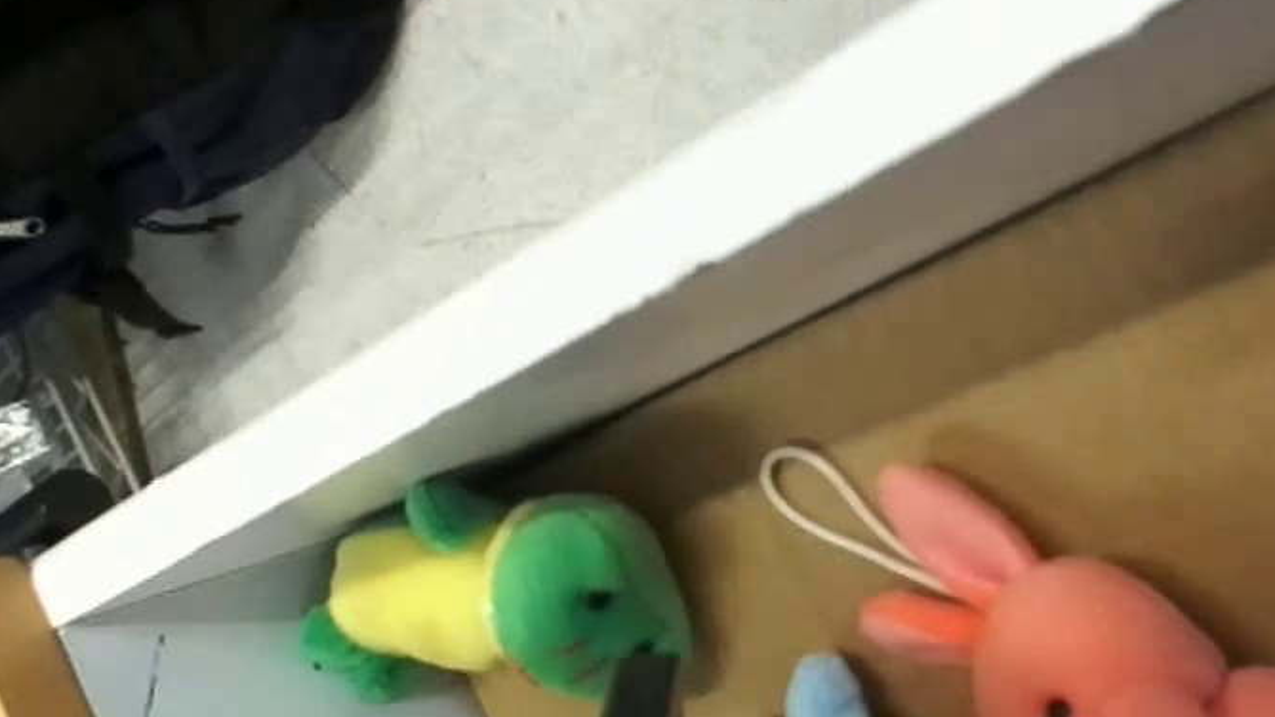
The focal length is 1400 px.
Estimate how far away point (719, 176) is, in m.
0.139
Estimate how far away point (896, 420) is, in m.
0.218
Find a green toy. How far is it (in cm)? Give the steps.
Pixel: (479, 586)
Opposite edges: (331, 592), (678, 586)
Span in the image = sqrt((678 - 331)^2 + (592 - 586)^2) = 347 px
Physical span ≈ 6.5 cm
Depth = focal length * physical span / span in the image = 1400 * 6.5 / 347 = 26.2 cm
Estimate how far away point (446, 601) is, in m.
0.243
